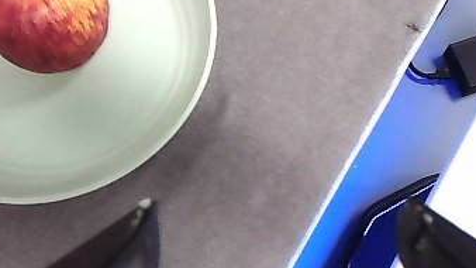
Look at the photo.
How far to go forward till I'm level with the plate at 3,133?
9.0 in

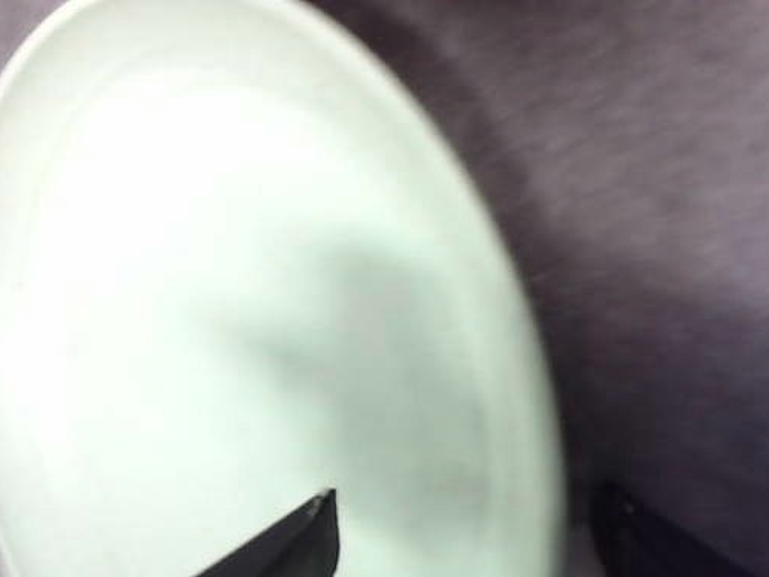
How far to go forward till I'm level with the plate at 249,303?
1.8 in

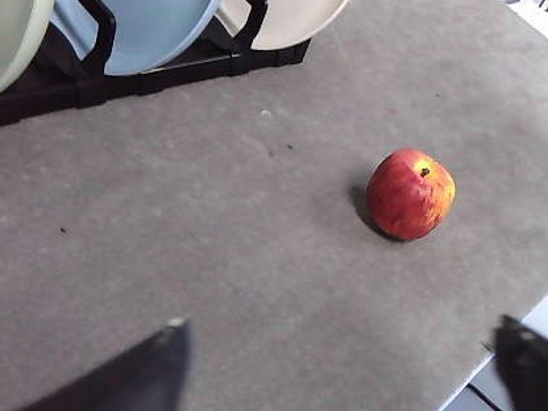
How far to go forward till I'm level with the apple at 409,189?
13.7 in

